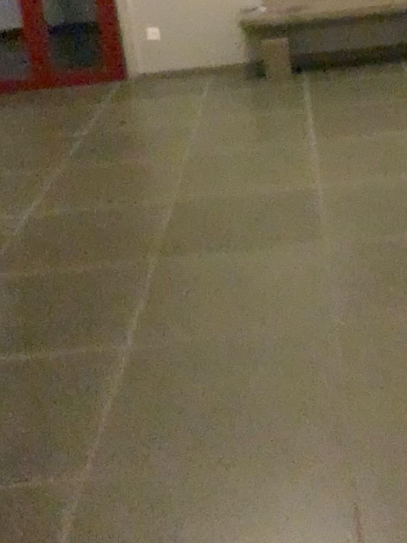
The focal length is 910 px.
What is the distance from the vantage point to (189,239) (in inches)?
149

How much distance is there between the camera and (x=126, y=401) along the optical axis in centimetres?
272

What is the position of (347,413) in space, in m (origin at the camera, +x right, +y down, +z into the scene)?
(0.39, 0.39, 2.50)

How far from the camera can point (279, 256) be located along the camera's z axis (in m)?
3.51

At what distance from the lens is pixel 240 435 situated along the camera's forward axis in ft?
8.15

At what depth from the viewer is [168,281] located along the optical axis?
11.3ft

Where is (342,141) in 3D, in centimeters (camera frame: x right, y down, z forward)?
(72, -67, 469)

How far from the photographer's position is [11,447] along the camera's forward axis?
8.47 ft

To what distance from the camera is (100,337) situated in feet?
10.2

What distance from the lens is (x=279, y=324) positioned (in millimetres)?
3020

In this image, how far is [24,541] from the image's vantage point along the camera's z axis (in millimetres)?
2225
